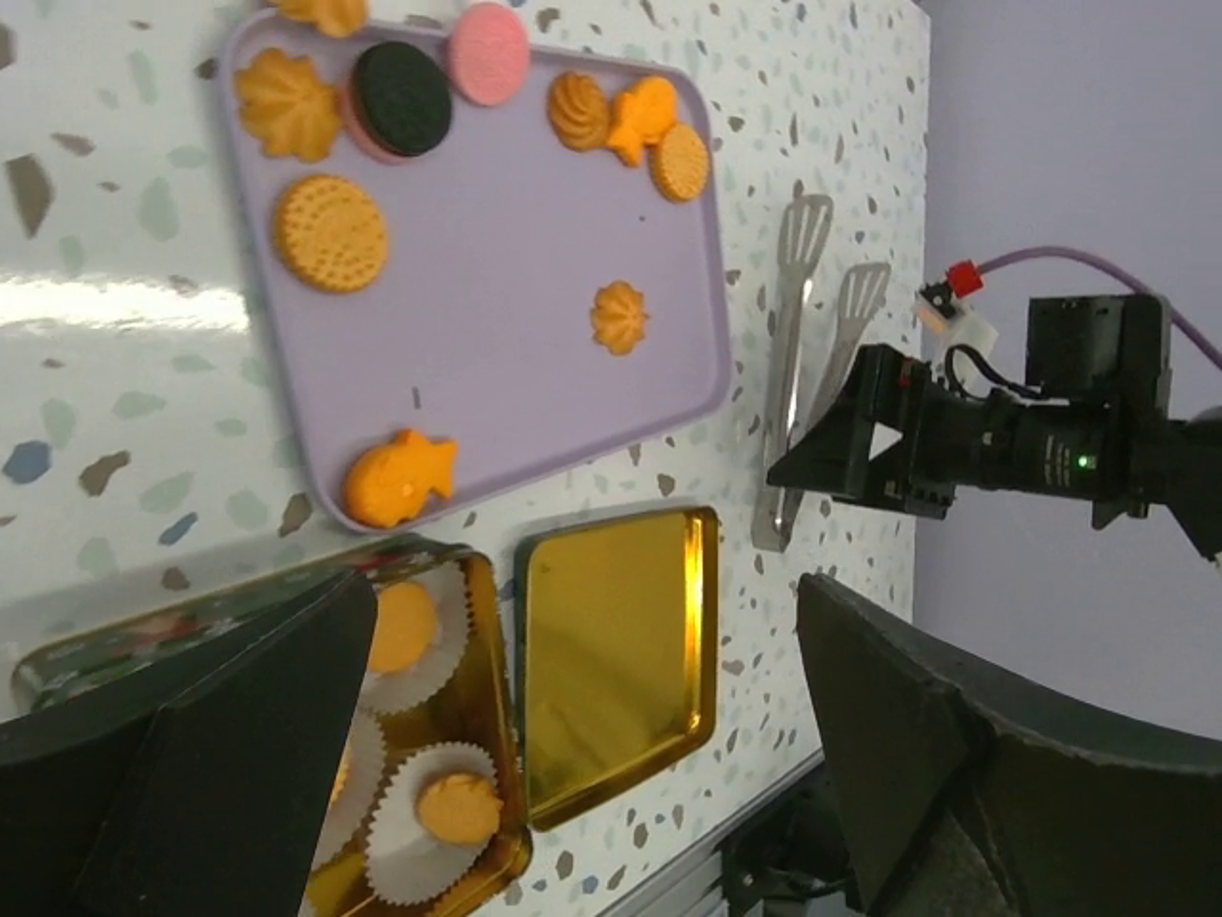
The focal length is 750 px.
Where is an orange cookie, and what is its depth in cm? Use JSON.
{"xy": [333, 237], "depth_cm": 31.1}
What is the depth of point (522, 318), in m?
0.400
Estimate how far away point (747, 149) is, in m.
0.541
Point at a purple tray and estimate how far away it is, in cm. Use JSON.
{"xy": [468, 348], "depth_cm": 37.7}
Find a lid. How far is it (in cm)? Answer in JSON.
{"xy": [617, 597], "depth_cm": 47.4}
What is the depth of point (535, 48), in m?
0.382
